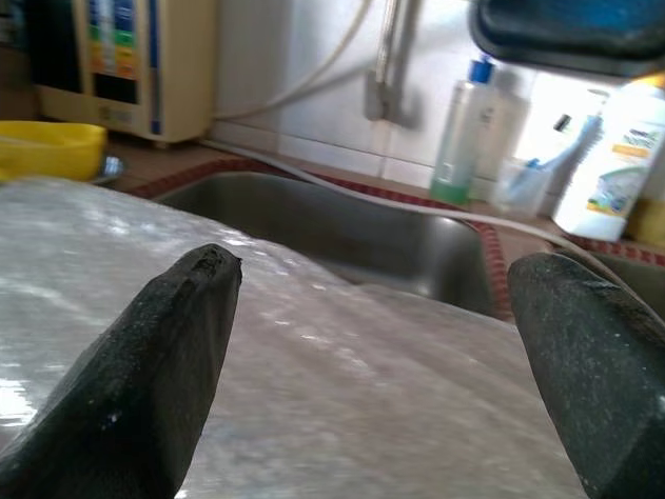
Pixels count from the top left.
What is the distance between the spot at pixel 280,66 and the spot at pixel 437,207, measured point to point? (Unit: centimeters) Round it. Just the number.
34

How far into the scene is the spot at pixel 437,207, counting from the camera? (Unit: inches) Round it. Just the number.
24

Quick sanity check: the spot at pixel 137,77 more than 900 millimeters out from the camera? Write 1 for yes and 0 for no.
0

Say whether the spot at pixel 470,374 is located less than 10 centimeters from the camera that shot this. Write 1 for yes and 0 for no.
0

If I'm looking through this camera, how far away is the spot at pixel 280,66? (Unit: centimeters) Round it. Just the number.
68

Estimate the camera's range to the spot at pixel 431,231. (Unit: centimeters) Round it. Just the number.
61

